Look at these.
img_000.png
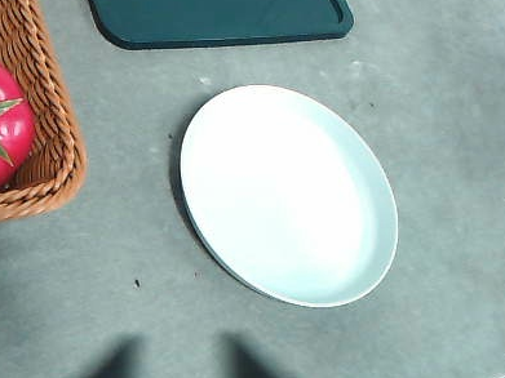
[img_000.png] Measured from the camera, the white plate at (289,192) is 18 inches away.
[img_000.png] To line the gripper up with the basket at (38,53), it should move 3 inches left and 1 inch up.
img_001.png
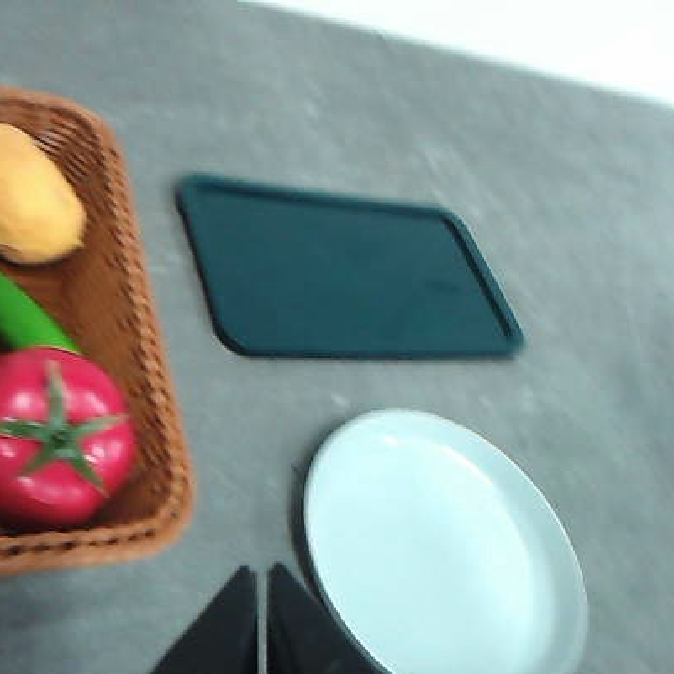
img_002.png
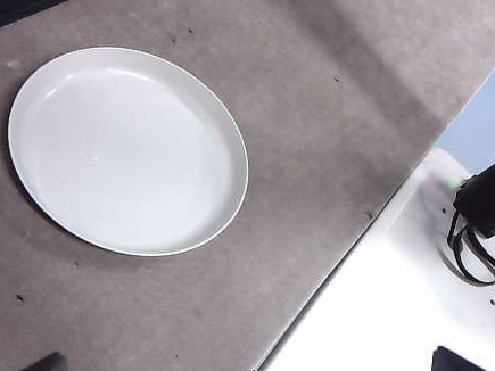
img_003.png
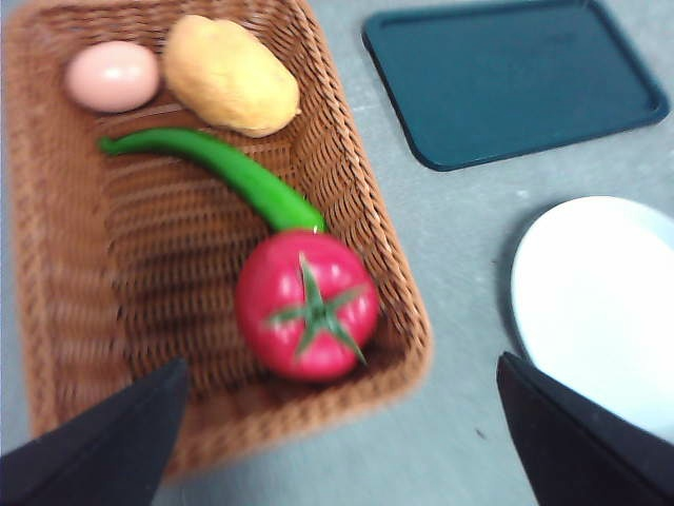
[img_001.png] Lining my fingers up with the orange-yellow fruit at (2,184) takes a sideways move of 5 inches left.
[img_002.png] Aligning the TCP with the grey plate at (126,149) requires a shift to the left.
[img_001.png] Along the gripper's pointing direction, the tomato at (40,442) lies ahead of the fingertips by 7 inches.
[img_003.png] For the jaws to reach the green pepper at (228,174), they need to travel 3 inches left, 0 inches up and 8 inches forward.
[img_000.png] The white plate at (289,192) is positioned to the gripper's right.
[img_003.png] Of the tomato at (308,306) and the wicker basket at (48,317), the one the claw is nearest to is the tomato.
